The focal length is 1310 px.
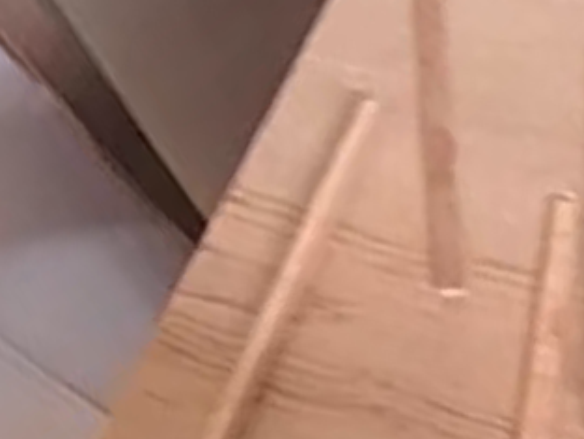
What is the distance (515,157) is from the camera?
103.7 cm

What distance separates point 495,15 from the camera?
114.9cm

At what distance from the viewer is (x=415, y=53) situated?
1111 mm

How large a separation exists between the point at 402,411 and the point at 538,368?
9.9 cm

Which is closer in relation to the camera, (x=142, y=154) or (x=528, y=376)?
(x=528, y=376)

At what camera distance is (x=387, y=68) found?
110.2cm

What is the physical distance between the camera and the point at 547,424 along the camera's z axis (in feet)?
2.824

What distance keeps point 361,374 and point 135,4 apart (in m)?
1.217

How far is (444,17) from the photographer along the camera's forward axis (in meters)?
1.149

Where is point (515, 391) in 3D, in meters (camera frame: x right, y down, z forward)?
(0.155, 0.119, 0.893)

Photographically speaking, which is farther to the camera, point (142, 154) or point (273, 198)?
point (142, 154)

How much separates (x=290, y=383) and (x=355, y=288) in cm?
9.1

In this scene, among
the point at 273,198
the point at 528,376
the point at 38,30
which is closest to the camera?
the point at 528,376

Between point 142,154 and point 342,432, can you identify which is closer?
point 342,432

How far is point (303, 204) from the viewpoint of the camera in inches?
40.12

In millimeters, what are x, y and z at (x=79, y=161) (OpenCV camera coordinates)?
(-311, -85, 1973)

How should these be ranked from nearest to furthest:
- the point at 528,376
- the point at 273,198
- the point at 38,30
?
1. the point at 528,376
2. the point at 273,198
3. the point at 38,30

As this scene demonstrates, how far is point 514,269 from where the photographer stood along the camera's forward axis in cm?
96.0

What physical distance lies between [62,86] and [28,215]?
0.194m

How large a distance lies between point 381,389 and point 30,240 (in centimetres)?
112.3

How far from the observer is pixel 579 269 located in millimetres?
948

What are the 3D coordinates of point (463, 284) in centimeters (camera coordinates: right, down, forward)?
(12.6, 4.8, 95.3)

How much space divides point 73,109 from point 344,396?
114.9 centimetres
